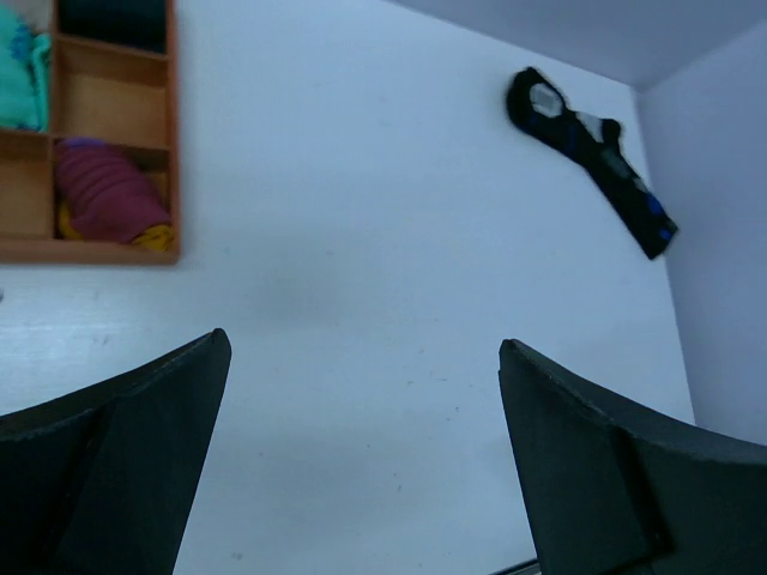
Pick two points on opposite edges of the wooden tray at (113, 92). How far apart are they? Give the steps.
Real span ≈ 18.6 cm
Opposite edges: (90, 40), (90, 262)
Span in pixels = 262 - 40 = 222 px
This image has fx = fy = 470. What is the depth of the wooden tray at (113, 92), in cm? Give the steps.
Depth = focal length · real span / span in pixels = 470 · 18.6 / 222 = 39.4 cm
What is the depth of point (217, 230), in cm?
44.2
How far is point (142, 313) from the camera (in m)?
0.399
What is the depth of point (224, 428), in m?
0.413
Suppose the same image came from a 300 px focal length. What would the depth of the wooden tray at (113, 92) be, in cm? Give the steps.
Depth = focal length · real span / span in pixels = 300 · 18.6 / 222 = 25.1 cm
